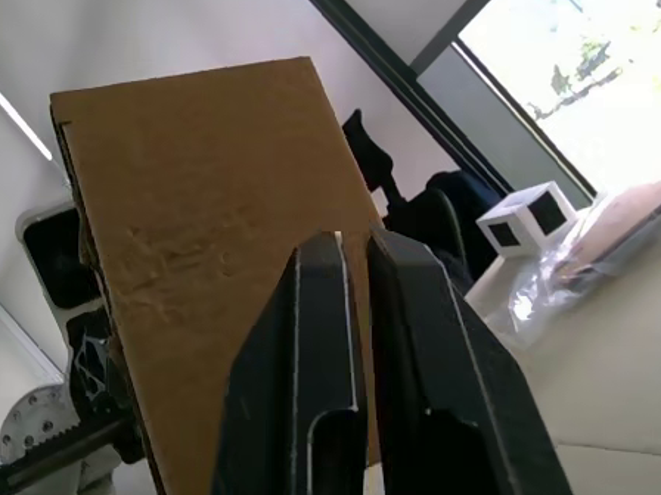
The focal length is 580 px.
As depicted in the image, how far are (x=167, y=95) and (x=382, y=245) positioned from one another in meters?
0.071

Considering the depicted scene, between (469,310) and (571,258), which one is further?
(571,258)

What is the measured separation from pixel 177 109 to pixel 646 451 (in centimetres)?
33.6

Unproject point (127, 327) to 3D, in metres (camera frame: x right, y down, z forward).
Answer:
(-0.040, 0.016, 0.113)

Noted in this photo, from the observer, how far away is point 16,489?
0.198 metres

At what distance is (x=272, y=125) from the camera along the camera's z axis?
13.4cm

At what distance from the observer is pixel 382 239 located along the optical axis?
90mm

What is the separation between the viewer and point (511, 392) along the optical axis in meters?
0.064

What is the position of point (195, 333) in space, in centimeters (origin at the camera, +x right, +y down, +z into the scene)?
(-2.6, 1.7, 11.3)

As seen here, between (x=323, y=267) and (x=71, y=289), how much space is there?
190mm

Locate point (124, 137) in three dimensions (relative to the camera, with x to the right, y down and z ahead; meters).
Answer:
(-0.045, -0.024, 0.123)

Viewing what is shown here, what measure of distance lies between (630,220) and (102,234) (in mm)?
549

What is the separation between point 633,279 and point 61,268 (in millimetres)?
454

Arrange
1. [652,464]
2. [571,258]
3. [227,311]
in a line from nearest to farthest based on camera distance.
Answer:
1. [227,311]
2. [652,464]
3. [571,258]

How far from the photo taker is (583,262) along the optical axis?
55.7 cm

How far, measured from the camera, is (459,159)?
1114mm

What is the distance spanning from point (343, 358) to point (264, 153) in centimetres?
7.6

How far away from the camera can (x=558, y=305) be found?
21.64 inches

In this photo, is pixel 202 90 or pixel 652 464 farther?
pixel 652 464

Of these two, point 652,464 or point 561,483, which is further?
point 652,464

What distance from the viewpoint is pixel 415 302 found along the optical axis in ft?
0.239

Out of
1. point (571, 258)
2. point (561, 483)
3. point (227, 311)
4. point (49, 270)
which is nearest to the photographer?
point (561, 483)

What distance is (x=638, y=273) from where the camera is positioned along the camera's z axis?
49.5cm
